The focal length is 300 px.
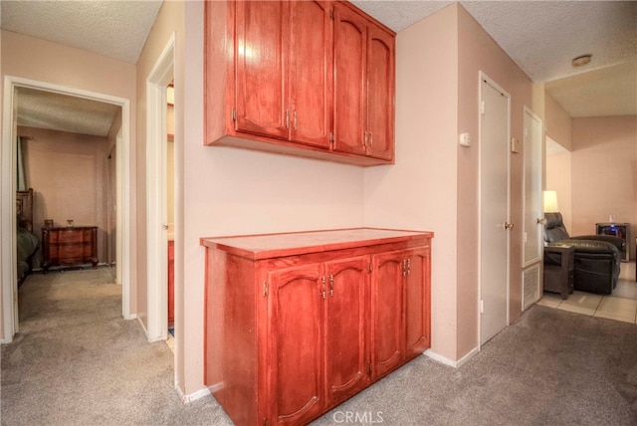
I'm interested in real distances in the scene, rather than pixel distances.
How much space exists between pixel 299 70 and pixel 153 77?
4.26ft

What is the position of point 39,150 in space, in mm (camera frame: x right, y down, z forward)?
(-4839, -1078, 5180)

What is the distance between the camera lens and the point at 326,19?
1812mm

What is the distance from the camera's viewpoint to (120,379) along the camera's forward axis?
1.84 metres

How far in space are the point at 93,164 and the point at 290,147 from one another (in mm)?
5670

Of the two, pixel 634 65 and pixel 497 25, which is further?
pixel 634 65

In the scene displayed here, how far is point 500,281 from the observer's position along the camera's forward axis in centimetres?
253

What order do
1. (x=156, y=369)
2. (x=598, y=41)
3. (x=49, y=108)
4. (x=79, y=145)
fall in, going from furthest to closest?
(x=79, y=145) > (x=49, y=108) > (x=598, y=41) > (x=156, y=369)

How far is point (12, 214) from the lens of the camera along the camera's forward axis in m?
2.41

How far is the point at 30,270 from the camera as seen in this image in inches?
188

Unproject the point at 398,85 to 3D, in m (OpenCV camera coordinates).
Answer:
(0.62, -0.98, 2.30)

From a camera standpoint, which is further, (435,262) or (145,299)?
(145,299)

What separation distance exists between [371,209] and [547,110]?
13.4 ft

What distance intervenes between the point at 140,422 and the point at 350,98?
7.02ft

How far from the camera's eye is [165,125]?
2393 millimetres

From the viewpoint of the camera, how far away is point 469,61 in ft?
6.81

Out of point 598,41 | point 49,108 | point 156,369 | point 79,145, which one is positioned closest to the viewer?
point 156,369

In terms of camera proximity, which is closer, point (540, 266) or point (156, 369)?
point (156, 369)

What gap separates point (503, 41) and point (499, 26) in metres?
0.25

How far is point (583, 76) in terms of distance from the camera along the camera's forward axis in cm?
391

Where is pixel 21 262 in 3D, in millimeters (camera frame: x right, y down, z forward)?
(-3730, 619, 3752)

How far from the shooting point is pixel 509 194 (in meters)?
2.64

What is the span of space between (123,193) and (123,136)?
53 cm
